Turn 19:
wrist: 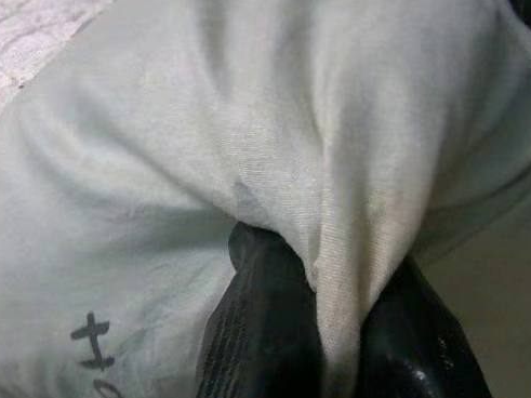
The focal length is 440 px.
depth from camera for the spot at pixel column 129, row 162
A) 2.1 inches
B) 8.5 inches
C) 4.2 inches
C
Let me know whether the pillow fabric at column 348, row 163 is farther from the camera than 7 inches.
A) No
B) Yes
A
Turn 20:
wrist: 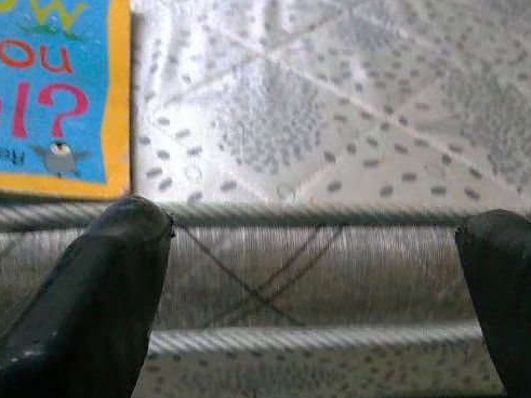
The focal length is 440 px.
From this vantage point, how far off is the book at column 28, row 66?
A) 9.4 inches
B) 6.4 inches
A
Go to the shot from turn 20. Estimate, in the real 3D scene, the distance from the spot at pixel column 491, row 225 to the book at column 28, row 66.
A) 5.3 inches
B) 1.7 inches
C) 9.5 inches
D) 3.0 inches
C
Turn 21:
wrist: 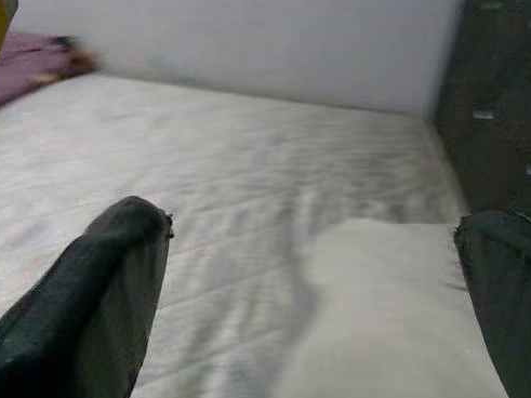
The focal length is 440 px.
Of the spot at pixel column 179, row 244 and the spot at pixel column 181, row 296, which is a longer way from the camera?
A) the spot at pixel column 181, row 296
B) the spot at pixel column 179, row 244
B
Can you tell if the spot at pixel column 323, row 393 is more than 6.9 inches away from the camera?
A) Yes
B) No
A
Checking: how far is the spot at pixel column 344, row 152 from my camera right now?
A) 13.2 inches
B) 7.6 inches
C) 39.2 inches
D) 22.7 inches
C
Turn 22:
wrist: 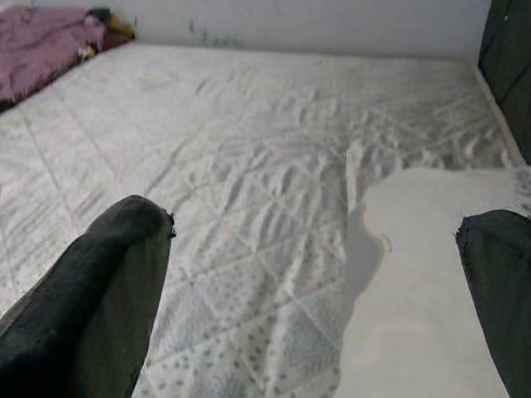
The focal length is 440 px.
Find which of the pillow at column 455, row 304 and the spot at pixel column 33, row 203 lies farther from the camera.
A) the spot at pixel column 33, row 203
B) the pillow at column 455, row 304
A
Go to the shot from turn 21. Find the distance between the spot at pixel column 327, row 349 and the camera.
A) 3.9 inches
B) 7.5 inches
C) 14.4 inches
C
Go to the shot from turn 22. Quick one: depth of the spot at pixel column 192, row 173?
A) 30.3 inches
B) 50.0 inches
A
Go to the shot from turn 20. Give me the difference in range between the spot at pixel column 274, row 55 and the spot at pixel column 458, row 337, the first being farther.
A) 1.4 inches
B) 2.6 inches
B
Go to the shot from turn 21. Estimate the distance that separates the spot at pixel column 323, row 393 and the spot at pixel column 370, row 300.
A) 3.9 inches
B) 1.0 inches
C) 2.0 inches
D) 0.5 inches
A
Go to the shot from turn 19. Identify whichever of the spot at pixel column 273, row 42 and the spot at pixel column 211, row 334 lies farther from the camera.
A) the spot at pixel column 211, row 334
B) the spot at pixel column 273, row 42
B
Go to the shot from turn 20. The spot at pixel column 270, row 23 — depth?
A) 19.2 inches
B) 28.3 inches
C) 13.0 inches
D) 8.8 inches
C
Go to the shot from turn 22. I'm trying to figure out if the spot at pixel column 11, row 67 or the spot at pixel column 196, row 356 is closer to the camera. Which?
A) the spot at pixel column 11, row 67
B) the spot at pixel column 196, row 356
B
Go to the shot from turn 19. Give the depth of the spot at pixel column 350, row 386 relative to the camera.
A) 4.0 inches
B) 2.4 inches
B
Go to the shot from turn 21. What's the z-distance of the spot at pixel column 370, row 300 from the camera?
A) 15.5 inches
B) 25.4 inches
A
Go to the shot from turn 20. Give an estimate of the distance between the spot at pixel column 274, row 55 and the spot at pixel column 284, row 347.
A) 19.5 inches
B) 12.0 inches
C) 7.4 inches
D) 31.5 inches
C
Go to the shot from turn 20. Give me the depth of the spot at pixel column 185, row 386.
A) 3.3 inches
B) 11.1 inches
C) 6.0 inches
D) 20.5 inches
B
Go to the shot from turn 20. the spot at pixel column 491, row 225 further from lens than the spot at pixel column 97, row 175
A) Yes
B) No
B
